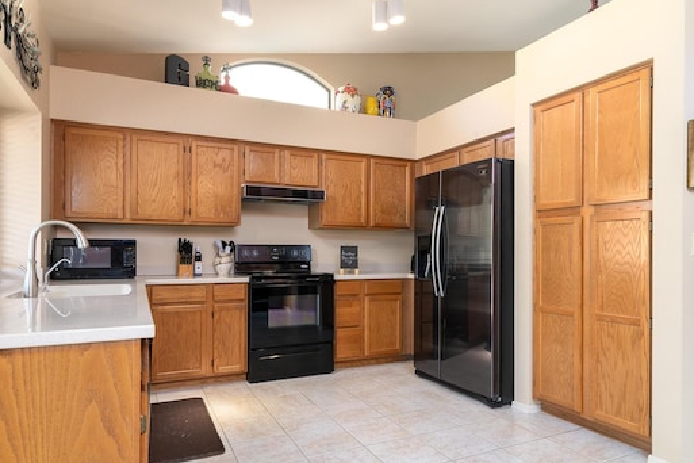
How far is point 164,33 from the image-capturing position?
11.7 ft

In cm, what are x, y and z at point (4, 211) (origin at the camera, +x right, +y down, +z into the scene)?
(-225, -13, 280)

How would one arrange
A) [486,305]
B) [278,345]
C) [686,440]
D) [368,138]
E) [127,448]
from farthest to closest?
[368,138], [278,345], [486,305], [686,440], [127,448]

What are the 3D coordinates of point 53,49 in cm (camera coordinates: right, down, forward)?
(-237, -146, 349)

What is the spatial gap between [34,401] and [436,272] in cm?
291

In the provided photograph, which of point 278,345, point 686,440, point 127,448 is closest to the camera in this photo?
point 127,448

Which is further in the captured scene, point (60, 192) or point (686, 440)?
point (60, 192)

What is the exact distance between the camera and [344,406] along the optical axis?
304cm

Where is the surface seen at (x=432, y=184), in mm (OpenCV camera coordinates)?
(733, -399, 3736)

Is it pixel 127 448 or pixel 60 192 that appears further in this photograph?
pixel 60 192

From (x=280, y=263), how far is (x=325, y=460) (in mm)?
2222

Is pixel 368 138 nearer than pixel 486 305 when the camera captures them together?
No

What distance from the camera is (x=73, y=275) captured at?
131 inches

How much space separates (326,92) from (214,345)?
2892mm

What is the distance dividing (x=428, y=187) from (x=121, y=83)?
2.70 m

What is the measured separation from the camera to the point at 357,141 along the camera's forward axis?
14.5 ft

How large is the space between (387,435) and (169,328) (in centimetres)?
190

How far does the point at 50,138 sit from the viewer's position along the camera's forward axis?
3271 millimetres

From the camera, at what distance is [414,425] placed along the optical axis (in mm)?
2726

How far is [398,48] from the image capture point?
15.3 ft

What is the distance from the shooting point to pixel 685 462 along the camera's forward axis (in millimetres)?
2118

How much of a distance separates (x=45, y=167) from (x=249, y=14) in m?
1.82

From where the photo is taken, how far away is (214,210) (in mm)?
3815
